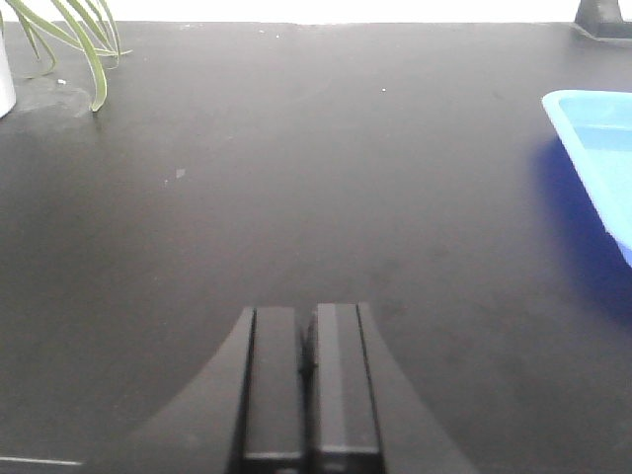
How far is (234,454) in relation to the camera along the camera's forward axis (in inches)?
2.70

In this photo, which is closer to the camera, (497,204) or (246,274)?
(246,274)

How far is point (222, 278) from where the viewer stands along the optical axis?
32.3cm

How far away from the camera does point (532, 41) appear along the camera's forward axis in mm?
696

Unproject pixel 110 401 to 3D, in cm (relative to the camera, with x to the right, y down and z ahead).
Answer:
(-10.0, 9.5, 25.1)

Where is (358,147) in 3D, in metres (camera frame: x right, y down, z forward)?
(0.052, -0.065, 0.462)

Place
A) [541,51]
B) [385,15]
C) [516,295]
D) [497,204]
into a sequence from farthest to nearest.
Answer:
[385,15] → [541,51] → [497,204] → [516,295]

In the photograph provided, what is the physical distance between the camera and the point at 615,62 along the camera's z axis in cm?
62.4

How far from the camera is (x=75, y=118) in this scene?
52.7cm

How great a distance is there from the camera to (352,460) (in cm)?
7.2

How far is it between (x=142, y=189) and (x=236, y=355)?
34.4 cm

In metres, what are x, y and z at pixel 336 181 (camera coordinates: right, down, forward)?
(0.027, -0.029, 0.416)

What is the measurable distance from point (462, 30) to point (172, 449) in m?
0.791

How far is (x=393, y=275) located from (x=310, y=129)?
0.222m

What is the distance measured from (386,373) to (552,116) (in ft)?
1.357

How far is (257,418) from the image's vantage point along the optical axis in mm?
82

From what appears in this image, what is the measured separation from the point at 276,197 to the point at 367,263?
105 mm

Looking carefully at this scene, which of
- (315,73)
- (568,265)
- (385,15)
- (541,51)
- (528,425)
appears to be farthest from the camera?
(385,15)

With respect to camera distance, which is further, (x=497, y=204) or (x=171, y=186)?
(x=171, y=186)

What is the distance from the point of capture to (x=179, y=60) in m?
0.668

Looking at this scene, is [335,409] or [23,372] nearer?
[335,409]

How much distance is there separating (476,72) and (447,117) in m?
0.139

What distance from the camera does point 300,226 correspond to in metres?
0.367
